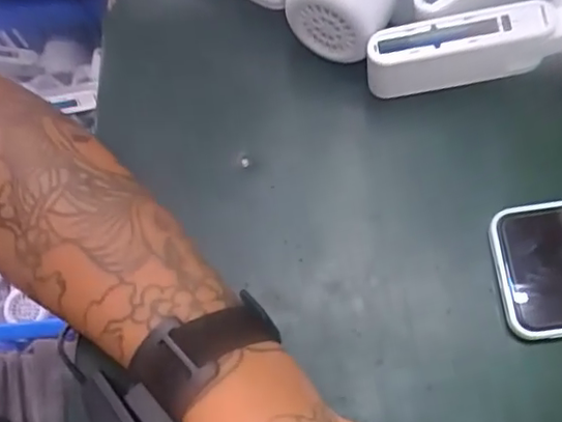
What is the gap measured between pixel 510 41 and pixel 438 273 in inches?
5.23

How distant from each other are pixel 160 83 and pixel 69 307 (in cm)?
17.5

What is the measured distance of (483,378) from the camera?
0.309 metres

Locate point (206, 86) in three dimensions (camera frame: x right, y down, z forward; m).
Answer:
(-0.046, -0.076, 0.396)

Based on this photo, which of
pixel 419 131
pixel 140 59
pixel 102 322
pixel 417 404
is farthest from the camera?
pixel 140 59

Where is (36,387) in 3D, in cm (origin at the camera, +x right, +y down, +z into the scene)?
(-19.2, 14.1, 46.8)

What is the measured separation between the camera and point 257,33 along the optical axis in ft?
1.312

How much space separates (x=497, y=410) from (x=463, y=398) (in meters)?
0.018

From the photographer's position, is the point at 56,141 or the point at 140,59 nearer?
the point at 56,141

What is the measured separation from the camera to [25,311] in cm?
71.3

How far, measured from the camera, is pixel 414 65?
0.347m

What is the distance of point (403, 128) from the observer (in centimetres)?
37.5

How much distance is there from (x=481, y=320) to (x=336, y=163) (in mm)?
124

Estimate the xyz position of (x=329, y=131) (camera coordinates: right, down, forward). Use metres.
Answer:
(0.030, -0.046, 0.372)

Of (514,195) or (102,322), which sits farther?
(514,195)

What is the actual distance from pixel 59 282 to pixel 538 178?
0.852 ft

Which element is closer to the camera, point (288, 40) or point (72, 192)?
point (72, 192)

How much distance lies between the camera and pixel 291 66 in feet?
1.282

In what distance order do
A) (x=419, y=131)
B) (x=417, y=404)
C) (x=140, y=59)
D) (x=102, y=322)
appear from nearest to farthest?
(x=102, y=322) < (x=417, y=404) < (x=419, y=131) < (x=140, y=59)

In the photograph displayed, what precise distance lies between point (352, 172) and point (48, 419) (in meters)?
0.294

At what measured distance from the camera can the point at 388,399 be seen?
31.0 centimetres

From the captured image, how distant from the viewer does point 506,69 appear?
14.28 inches

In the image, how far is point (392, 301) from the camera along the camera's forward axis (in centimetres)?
33.2
